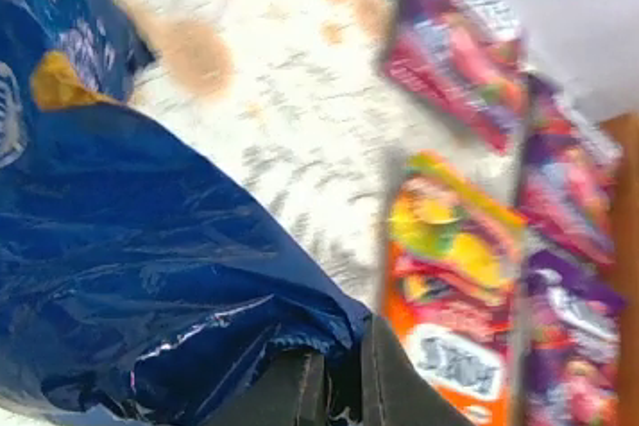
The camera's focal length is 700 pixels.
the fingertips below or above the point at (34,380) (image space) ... above
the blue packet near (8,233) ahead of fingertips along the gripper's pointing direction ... 16 millimeters
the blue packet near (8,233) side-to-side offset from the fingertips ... 72 millimeters to the left
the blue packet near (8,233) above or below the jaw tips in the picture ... above
